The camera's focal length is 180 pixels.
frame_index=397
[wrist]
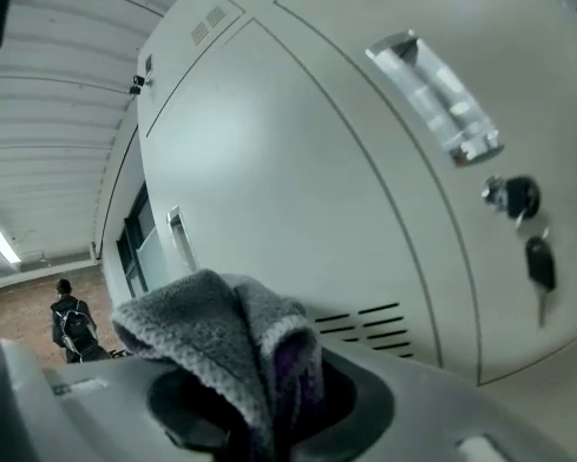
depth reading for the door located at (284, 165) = 13.1 centimeters
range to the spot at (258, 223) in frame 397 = 14.8 centimeters
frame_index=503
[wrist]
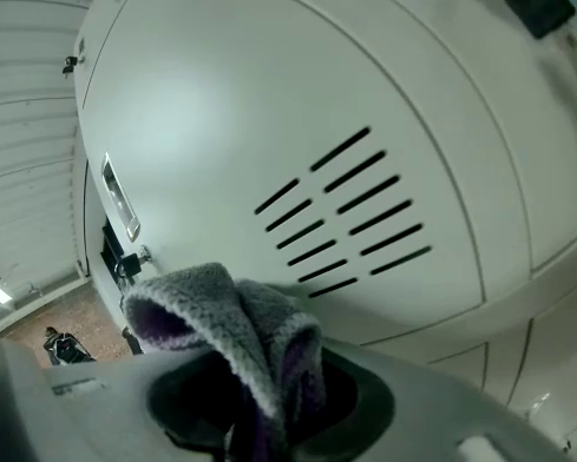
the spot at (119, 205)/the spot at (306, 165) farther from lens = the spot at (119, 205)
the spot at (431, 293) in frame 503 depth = 6.7 centimeters
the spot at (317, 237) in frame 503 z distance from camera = 8.0 centimeters
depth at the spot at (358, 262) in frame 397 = 11.3 centimeters
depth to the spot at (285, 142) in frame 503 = 7.2 centimeters
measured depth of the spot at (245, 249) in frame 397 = 15.7 centimeters
